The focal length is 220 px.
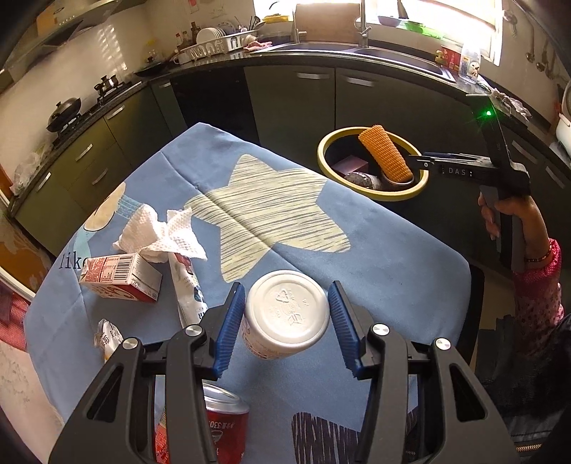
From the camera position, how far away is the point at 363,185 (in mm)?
380

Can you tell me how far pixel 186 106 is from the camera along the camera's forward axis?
3.489 feet

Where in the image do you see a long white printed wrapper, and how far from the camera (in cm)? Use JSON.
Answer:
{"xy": [187, 285], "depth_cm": 19.9}

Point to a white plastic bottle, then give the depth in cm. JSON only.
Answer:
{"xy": [285, 314], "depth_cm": 10.1}

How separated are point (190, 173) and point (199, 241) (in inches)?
5.91

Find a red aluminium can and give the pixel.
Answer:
(224,420)

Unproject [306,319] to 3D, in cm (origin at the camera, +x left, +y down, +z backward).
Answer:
(-1.1, 4.1, -10.1)

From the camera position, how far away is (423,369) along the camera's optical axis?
5.9 centimetres

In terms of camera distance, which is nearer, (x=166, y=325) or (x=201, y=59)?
(x=166, y=325)

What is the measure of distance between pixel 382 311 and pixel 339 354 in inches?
2.27

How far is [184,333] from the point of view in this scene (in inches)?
2.81

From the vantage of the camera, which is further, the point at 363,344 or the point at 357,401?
the point at 357,401

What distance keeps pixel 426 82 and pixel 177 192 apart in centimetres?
69.9

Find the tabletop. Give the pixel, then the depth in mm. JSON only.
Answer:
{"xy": [375, 257], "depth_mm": 220}

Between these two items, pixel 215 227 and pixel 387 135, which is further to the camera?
pixel 387 135

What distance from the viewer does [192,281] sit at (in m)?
0.202

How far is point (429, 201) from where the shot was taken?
74.8cm

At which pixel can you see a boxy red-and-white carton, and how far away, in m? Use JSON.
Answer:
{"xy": [121, 278], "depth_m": 0.177}

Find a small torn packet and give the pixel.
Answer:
(106,338)

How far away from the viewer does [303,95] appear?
0.704 meters

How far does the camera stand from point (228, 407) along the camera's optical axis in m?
0.114

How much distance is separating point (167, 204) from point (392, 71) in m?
0.682

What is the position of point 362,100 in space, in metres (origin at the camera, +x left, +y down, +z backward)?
(-0.263, -0.449, -0.602)
